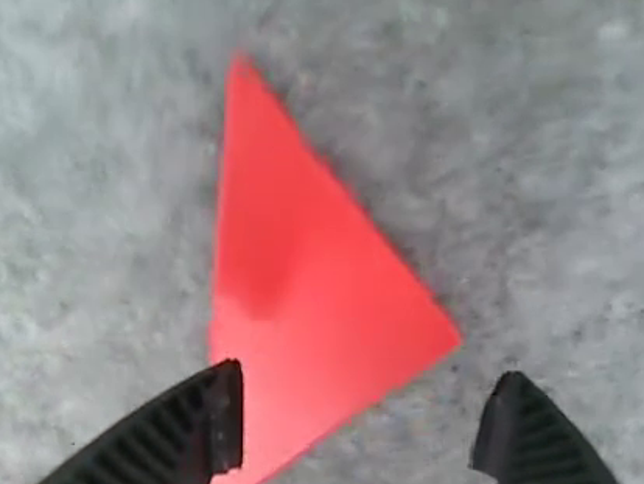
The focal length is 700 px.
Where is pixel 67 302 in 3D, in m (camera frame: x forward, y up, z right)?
(0.143, -0.013, -0.053)

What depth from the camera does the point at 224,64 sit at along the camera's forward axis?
0.130 m

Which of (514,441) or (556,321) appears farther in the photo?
(556,321)

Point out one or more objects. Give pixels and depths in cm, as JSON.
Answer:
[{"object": "red triangle", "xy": [296, 302], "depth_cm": 14.3}]

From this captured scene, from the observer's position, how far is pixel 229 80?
5.15 inches

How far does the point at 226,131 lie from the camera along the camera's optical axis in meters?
0.134

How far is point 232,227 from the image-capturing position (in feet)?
0.456

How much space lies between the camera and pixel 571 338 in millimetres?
148

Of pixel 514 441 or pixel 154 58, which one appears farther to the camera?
pixel 154 58

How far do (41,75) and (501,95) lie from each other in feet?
0.281

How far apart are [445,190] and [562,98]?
0.087ft

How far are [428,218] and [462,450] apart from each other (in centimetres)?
5.4

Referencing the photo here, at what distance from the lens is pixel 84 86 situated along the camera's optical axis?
0.131 metres

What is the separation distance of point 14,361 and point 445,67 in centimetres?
10.7

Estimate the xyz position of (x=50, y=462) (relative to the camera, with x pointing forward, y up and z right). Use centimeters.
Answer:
(15.4, -5.0, -6.1)

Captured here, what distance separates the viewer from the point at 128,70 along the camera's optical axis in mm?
130

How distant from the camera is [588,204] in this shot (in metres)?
0.139

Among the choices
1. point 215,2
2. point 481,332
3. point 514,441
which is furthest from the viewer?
point 481,332
